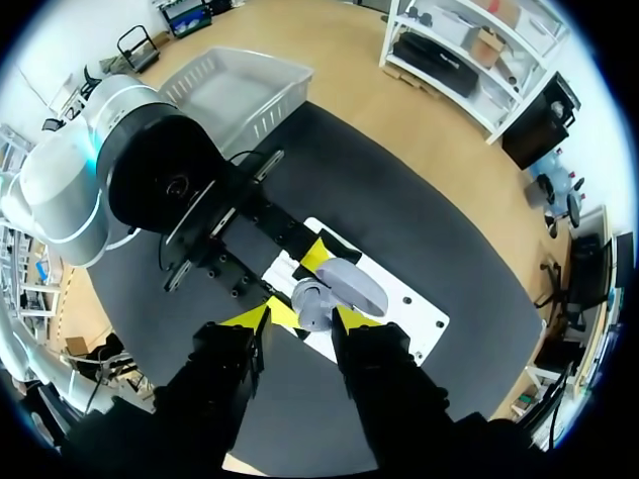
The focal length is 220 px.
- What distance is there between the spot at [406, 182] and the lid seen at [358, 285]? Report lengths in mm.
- 302 millimetres
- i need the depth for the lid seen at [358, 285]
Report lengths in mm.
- 109 millimetres
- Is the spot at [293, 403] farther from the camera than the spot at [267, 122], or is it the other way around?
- The spot at [267, 122]
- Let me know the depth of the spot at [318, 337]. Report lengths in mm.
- 294 millimetres
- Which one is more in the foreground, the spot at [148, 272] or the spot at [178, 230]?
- The spot at [178, 230]
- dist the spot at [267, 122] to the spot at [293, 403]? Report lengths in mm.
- 481 millimetres
